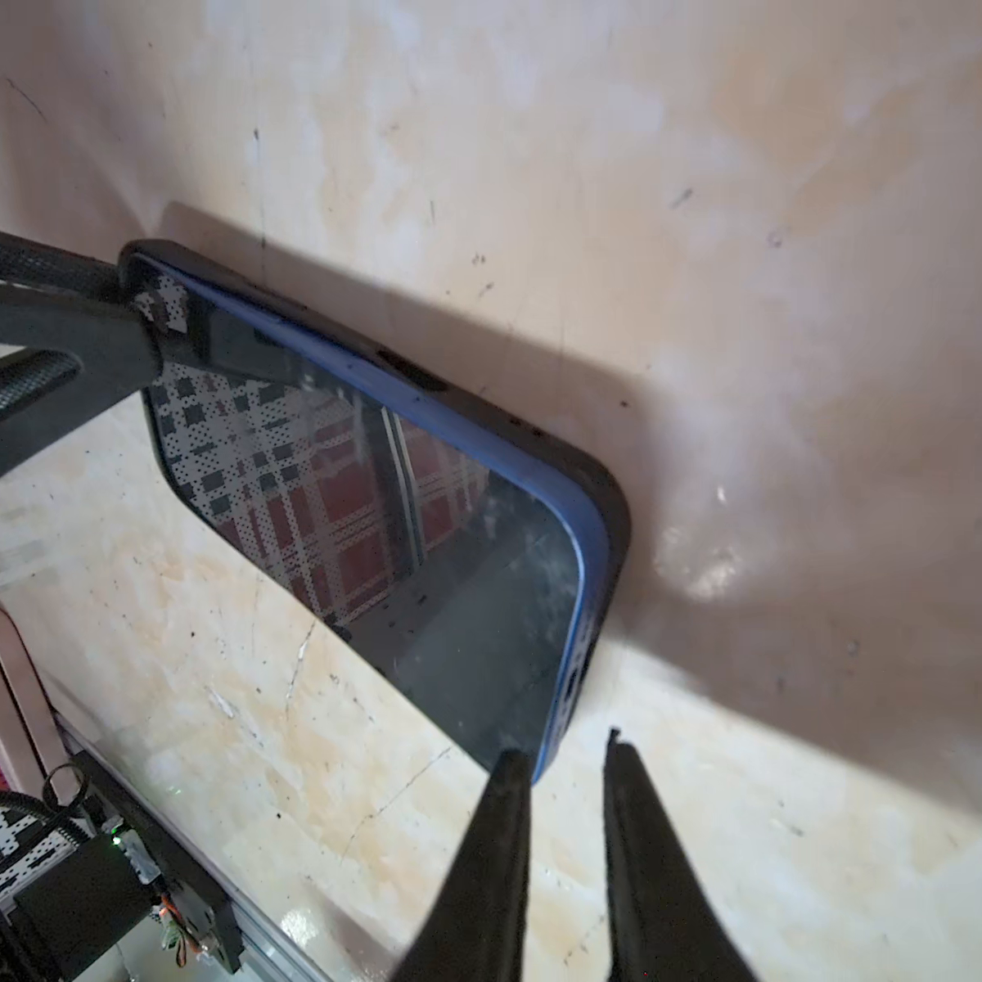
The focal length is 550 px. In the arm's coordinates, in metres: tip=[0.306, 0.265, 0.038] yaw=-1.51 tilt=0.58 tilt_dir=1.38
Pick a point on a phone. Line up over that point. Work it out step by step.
Phone: at (394, 550)
Where the gripper would land: (626, 700)
Error right in the picture ≈ -0.055 m
Error up in the picture ≈ 0.022 m
Picture right, in the arm's axes = (cos(yaw), sin(yaw)) = (cos(-1.51), sin(-1.51)) = (0.061, -0.998)
Picture up, in the arm's axes = (-sin(yaw), cos(yaw)) = (0.998, 0.061)
Move = error right × picture right + error up × picture up = -0.055 × (0.061, -0.998) + 0.022 × (0.998, 0.061) = (0.019, 0.056) m
New position = tip + move = (0.306, 0.265) + (0.019, 0.056) = (0.325, 0.321) m
Length of the move = √(0.019² + 0.056²) = 0.059 m
Lined up before the move (within 0.02 m)? 0.059 ≥ 0.02, so no
